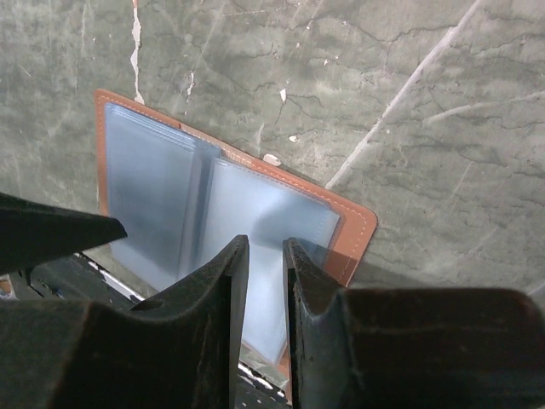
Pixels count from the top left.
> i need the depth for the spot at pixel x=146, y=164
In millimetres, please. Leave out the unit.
180
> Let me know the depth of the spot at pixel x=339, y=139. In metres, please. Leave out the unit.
0.128
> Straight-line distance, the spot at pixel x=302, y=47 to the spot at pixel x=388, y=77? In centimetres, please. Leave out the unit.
3.4
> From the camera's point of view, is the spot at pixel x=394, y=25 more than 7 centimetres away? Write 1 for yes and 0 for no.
1
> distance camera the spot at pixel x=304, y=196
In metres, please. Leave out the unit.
0.143
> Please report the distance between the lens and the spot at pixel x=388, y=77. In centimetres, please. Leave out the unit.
11.2
